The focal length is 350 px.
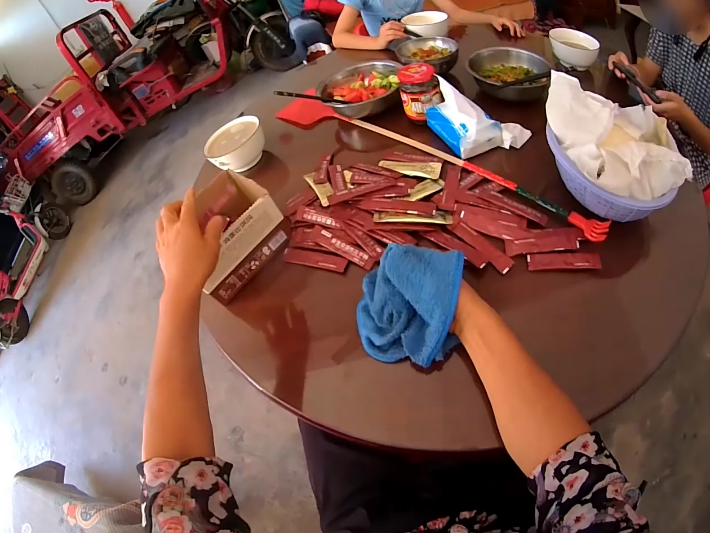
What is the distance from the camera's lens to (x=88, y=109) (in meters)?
1.902

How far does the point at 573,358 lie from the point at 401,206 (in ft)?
1.095

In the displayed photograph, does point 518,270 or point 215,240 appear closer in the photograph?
point 215,240

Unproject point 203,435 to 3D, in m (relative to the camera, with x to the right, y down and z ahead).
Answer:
(-0.147, 0.171, 0.290)

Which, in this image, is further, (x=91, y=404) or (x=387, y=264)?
(x=91, y=404)

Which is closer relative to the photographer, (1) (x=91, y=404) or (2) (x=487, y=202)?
(2) (x=487, y=202)

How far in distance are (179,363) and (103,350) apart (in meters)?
1.647

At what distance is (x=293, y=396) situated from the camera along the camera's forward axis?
0.557 m

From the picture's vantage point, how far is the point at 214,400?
112.2 cm

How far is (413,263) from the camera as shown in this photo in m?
0.379

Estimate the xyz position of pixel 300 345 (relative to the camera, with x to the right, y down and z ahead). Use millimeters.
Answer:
(-99, 145, 613)

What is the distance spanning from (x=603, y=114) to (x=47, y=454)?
2.914 meters

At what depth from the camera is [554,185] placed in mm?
533

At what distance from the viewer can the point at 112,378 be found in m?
1.319

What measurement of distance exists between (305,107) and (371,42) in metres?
0.342

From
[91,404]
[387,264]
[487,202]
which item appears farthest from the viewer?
[91,404]

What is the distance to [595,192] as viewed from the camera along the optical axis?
1.211 ft

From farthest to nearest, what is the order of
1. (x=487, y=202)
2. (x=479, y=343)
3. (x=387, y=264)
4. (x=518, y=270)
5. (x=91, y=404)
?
1. (x=91, y=404)
2. (x=487, y=202)
3. (x=518, y=270)
4. (x=387, y=264)
5. (x=479, y=343)

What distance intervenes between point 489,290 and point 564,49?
26.38 inches

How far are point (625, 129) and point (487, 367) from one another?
0.385m

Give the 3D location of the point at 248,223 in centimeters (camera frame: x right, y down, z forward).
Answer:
(-15.6, -6.3, 48.4)

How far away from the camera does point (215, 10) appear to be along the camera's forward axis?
1.990 m

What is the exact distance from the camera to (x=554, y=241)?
0.418 metres
